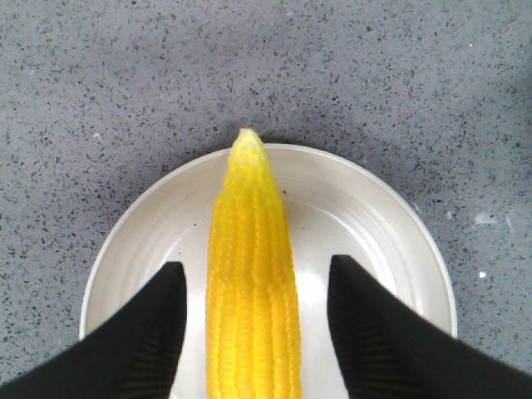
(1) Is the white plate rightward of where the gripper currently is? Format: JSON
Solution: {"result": true}
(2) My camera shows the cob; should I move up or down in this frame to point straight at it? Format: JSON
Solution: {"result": "down"}
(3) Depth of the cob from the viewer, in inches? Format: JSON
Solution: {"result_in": 7.0}
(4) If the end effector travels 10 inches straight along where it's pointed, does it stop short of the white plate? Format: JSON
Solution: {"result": false}
